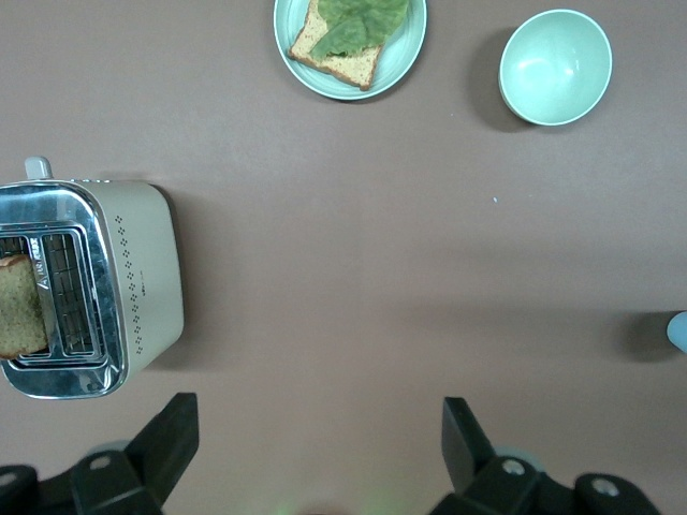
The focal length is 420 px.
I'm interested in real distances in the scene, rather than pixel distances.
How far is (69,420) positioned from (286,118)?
1.979 feet

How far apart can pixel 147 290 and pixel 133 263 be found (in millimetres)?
43

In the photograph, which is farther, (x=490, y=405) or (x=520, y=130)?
(x=490, y=405)

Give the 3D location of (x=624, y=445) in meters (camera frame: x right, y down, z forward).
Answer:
(0.437, 0.290, 0.650)

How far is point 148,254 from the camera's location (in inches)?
20.86

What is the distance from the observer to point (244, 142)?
1.941ft

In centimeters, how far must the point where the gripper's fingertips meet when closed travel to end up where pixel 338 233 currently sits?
45.7

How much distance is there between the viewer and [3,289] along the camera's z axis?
0.440 m

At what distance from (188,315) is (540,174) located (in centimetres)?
56.1

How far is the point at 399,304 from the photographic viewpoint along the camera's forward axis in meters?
0.625

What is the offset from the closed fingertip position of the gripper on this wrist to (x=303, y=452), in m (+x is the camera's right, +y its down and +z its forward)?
(-0.061, 0.248, 0.511)

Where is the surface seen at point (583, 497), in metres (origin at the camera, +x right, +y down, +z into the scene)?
(0.054, 0.054, 0.095)

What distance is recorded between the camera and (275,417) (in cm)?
66.6

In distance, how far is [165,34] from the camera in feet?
1.870

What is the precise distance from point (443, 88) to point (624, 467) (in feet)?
2.131

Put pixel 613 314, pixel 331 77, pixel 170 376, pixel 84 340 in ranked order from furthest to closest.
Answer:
pixel 170 376 → pixel 613 314 → pixel 331 77 → pixel 84 340

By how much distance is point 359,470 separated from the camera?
67.7cm

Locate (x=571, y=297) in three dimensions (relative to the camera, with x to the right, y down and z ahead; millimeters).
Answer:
(333, 53, 613)

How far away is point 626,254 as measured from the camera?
598mm

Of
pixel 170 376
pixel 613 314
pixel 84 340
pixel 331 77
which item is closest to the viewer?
pixel 84 340

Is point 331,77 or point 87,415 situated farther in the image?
point 87,415

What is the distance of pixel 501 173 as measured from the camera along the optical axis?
585 millimetres

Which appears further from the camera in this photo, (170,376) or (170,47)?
(170,376)

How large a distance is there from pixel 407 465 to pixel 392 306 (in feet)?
0.882

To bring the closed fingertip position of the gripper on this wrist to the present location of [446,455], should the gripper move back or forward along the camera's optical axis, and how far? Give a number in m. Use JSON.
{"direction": "back", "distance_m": 0.019}

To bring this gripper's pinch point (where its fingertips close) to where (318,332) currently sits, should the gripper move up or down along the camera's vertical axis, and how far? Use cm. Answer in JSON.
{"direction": "down", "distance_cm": 4.5}

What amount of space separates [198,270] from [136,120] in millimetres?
232
